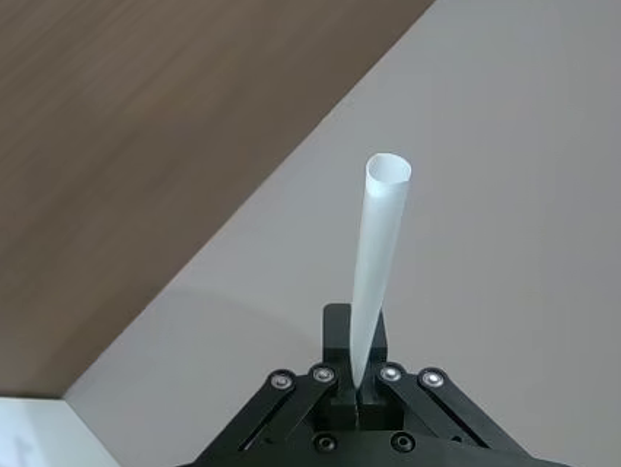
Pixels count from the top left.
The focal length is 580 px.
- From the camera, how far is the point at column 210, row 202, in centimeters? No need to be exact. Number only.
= 70
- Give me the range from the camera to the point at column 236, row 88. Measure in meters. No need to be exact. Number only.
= 0.58
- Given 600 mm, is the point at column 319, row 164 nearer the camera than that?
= No
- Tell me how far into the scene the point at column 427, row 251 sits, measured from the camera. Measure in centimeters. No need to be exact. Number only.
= 71
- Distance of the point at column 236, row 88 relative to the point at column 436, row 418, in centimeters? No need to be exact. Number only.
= 49
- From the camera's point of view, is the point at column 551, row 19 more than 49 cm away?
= Yes
